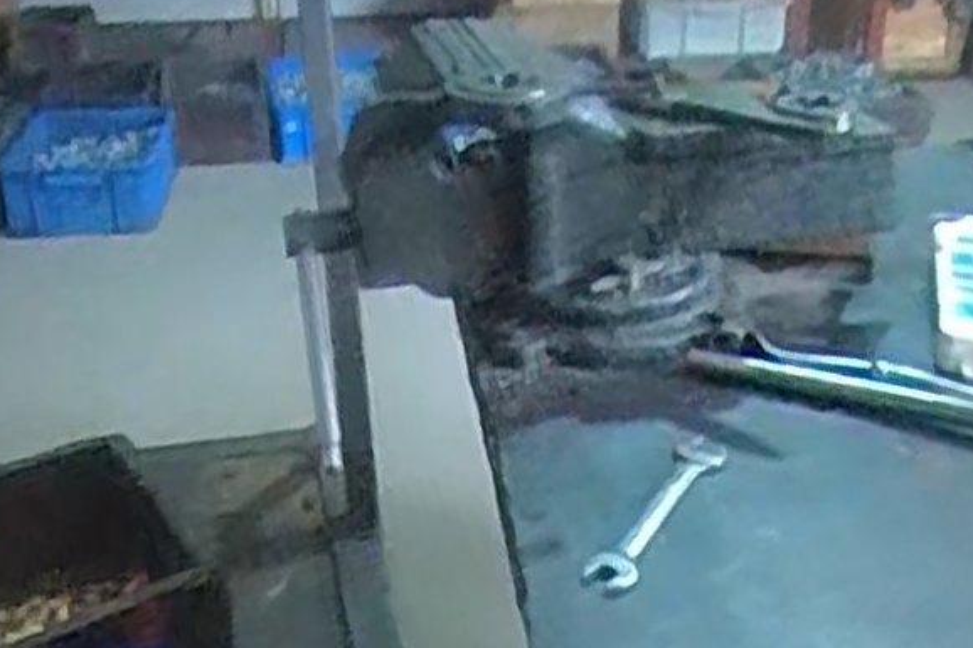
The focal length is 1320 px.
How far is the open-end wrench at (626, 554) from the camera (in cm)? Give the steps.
Edge pixels: (715, 442), (602, 592)
Real size across the view ≈ 10.1 cm
Apparent size = √((715 − 602)² + (592 − 442)²) = 188 px
Distance = focal length × real size ÷ apparent size = 1320 × 10.1 ÷ 188 = 70.9 cm
